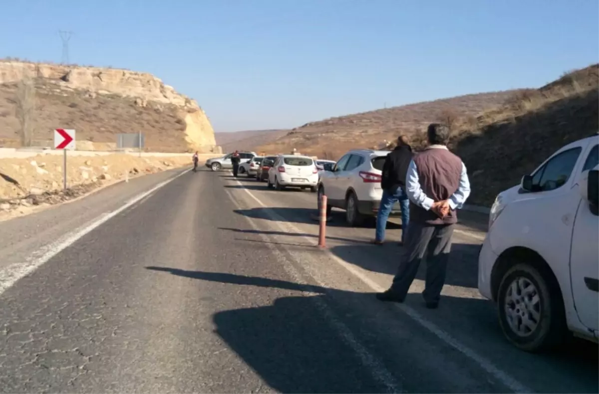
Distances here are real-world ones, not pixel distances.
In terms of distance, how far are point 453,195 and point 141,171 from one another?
137ft

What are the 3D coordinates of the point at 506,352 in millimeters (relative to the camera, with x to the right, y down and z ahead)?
(1772, 1336, 5270)

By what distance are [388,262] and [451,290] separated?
1.90 m

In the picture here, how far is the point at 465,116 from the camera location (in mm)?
47062

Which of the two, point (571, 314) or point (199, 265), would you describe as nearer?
point (571, 314)

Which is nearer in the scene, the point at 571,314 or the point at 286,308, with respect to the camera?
the point at 571,314

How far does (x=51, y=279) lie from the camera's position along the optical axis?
7.79 meters

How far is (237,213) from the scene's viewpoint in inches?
643

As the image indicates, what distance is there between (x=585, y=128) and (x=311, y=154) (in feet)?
193

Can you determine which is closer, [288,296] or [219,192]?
[288,296]

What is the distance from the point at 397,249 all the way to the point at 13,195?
15.4 metres

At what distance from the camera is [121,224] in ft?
44.1

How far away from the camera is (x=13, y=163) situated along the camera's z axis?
24.9m

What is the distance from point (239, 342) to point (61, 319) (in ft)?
6.28

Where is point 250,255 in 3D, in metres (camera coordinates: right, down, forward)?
(-0.79, 0.94, 9.88)

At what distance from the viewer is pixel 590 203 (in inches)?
182

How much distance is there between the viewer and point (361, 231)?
13.2 m

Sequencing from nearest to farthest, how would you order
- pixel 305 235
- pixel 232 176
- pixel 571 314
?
pixel 571 314 → pixel 305 235 → pixel 232 176

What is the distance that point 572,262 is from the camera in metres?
4.67

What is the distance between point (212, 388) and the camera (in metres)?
4.41

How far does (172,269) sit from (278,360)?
3.98 m

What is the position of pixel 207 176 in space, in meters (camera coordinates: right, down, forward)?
(-5.83, -1.31, 38.97)

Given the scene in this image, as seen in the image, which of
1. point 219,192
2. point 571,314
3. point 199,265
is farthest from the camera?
point 219,192
